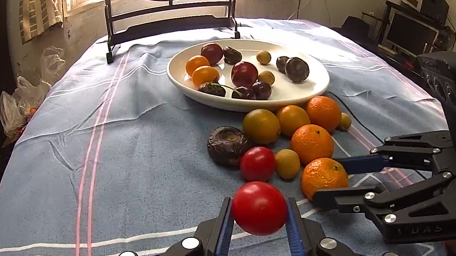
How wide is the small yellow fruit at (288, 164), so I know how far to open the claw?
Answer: Approx. 0.022 metres.
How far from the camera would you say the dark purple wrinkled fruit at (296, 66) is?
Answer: Approx. 0.322 metres.
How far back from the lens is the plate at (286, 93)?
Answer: Approx. 0.307 metres.
